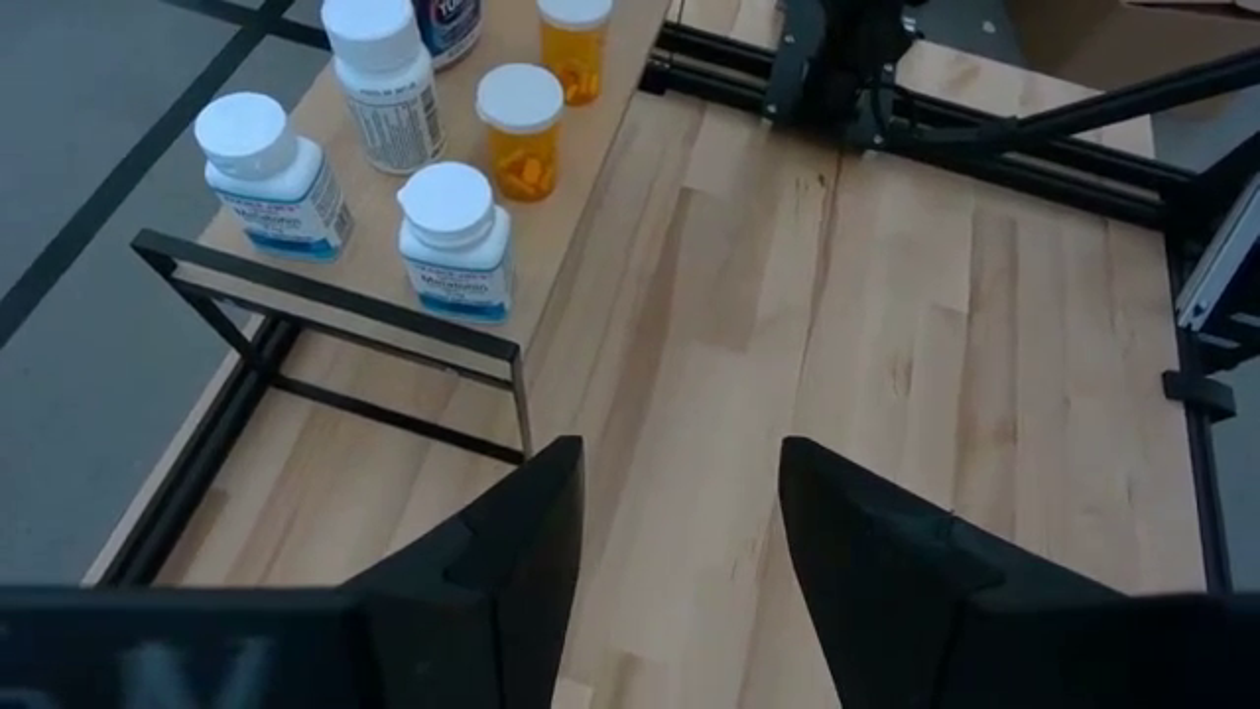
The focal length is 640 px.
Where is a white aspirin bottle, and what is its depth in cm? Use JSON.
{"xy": [457, 227], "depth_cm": 27.8}
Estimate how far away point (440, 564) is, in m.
0.06
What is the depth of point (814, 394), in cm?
51.8
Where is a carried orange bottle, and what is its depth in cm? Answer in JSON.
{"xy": [579, 56], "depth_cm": 39.3}
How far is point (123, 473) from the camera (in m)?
1.23
